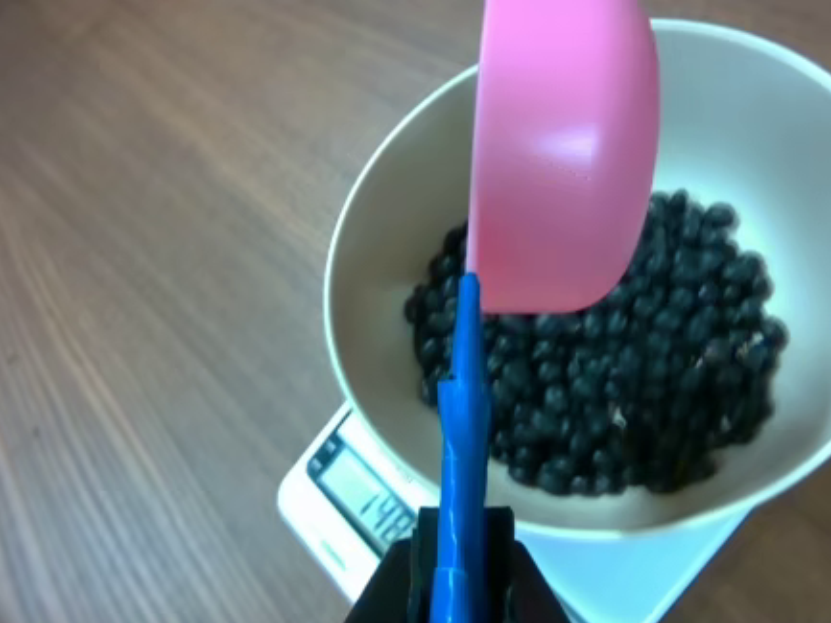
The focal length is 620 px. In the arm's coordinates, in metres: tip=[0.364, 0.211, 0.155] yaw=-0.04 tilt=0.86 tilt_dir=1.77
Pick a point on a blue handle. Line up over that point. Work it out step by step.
Blue handle: at (457, 597)
Going straight down, the gripper lands at: (460, 572)
Gap right in the image ~ 0.006 m
Gap up in the image ~ -0.004 m
Image right, in the arm's axes = (cos(yaw), sin(yaw)) = (cos(-0.04), sin(-0.04)) = (0.999, -0.040)
Image up, in the arm's axes = (-sin(yaw), cos(yaw)) = (0.040, 0.999)
Move = gap right * image right + gap up * image up = 0.006 * (0.999, -0.040) + (-0.004) * (0.040, 0.999) = (0.006, -0.004) m
New position = tip + move = (0.364, 0.211) + (0.006, -0.004) = (0.370, 0.207) m
Distance to move = sqrt(0.006**2 + (-0.004)**2) = 0.007 m
Lined up already (within 0.02 m)? 0.007 < 0.02, so yes
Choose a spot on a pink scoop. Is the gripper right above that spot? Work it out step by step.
Pink scoop: at (569, 79)
Going straight down, the gripper lands at: (460, 572)
Gap right in the image ~ 0.023 m
Gap up in the image ~ 0.078 m
Image right, in the arm's axes = (cos(yaw), sin(yaw)) = (cos(-0.04), sin(-0.04)) = (0.999, -0.040)
Image up, in the arm's axes = (-sin(yaw), cos(yaw)) = (0.040, 0.999)
Move = gap right * image right + gap up * image up = 0.023 * (0.999, -0.040) + 0.078 * (0.040, 0.999) = (0.026, 0.077) m
New position = tip + move = (0.364, 0.211) + (0.026, 0.077) = (0.390, 0.288) m
Distance to move = sqrt(0.026**2 + 0.077**2) = 0.081 m
Lined up (within 0.02 m)? 0.081 >= 0.02, so no
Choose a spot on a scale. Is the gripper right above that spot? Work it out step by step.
Scale: at (350, 499)
Going straight down, the gripper lands at: (460, 572)
Gap right in the image ~ -0.093 m
Gap up in the image ~ 0.037 m
Image right, in the arm's axes = (cos(yaw), sin(yaw)) = (cos(-0.04), sin(-0.04)) = (0.999, -0.040)
Image up, in the arm's axes = (-sin(yaw), cos(yaw)) = (0.040, 0.999)
Move = gap right * image right + gap up * image up = -0.093 * (0.999, -0.040) + 0.037 * (0.040, 0.999) = (-0.091, 0.041) m
New position = tip + move = (0.364, 0.211) + (-0.091, 0.041) = (0.273, 0.252) m
Distance to move = sqrt((-0.091)**2 + 0.041**2) = 0.100 m
Lined up (within 0.02 m)? 0.100 >= 0.02, so no
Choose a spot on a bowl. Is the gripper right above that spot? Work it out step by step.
Bowl: at (778, 146)
Going straight down, the gripper lands at: (460, 572)
Gap right in the image ~ 0.081 m
Gap up in the image ~ 0.130 m
Image right, in the arm's axes = (cos(yaw), sin(yaw)) = (cos(-0.04), sin(-0.04)) = (0.999, -0.040)
Image up, in the arm's axes = (-sin(yaw), cos(yaw)) = (0.040, 0.999)
Move = gap right * image right + gap up * image up = 0.081 * (0.999, -0.040) + 0.130 * (0.040, 0.999) = (0.086, 0.127) m
New position = tip + move = (0.364, 0.211) + (0.086, 0.127) = (0.450, 0.338) m
Distance to move = sqrt(0.086**2 + 0.127**2) = 0.153 m
Lined up (within 0.02 m)? 0.153 >= 0.02, so no
